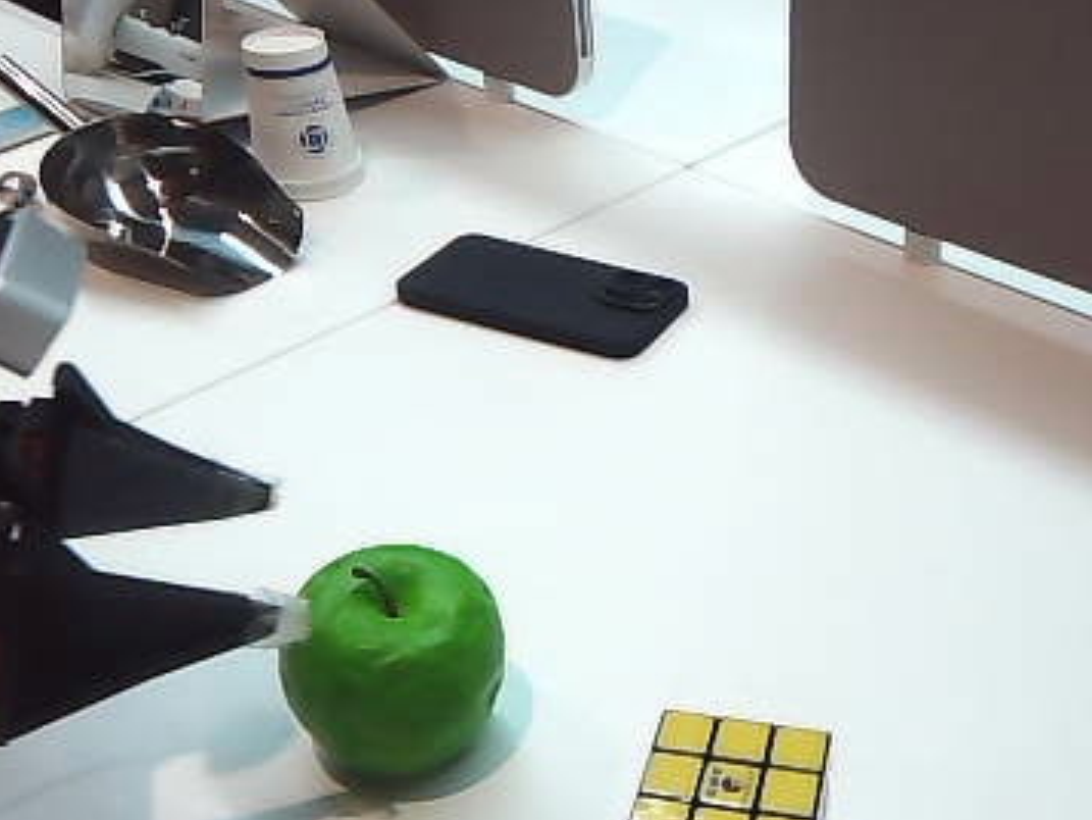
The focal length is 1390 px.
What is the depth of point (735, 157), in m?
0.99
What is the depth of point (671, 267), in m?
0.85
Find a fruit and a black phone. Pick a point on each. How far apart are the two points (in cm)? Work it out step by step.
Fruit: at (393, 674), depth: about 48.0 cm
Black phone: at (515, 289), depth: about 81.1 cm
Difference across the image: about 16.5 cm
Depth difference = 81.1 - 48.0 = 33.1 cm
Straight-line distance = sqrt(difference across the image^2 + depth difference^2) = sqrt(16.5^2 + 33.1^2) = 37.0 cm
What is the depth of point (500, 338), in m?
0.79
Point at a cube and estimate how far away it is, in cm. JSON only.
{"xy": [735, 787], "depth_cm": 44.0}
